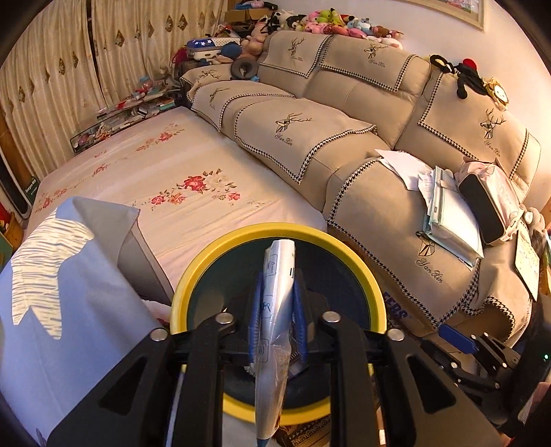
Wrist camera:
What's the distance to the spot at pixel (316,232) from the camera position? 263mm
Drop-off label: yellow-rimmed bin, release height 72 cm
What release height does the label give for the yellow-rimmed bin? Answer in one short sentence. The label gives a release height of 72 cm.
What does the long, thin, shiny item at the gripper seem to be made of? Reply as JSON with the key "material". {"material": "plastic or foil film"}
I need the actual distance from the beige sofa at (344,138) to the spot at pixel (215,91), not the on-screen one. 1011mm
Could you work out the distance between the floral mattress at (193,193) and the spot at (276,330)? 995mm
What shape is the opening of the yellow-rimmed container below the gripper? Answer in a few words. Round, like a circle
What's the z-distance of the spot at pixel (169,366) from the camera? 52mm
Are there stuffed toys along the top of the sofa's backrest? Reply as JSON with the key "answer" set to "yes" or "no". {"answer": "yes"}
